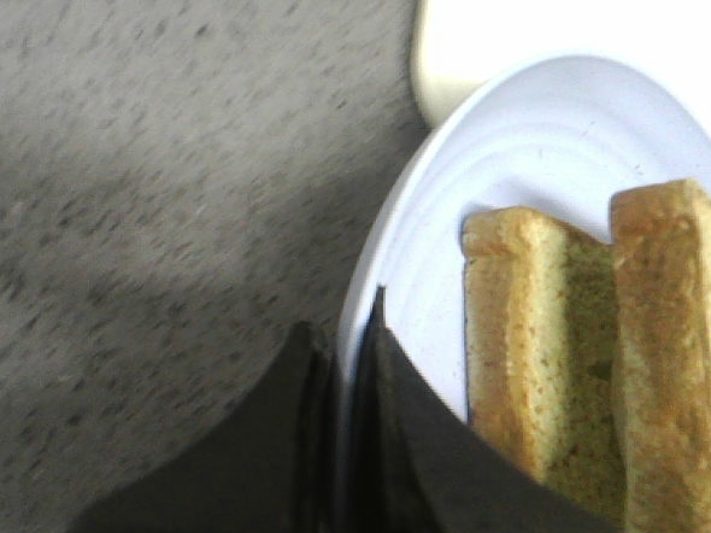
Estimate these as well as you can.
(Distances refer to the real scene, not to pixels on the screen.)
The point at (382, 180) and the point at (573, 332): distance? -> about 80 millimetres
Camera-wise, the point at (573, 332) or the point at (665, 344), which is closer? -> the point at (665, 344)
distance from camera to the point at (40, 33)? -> about 161 millimetres
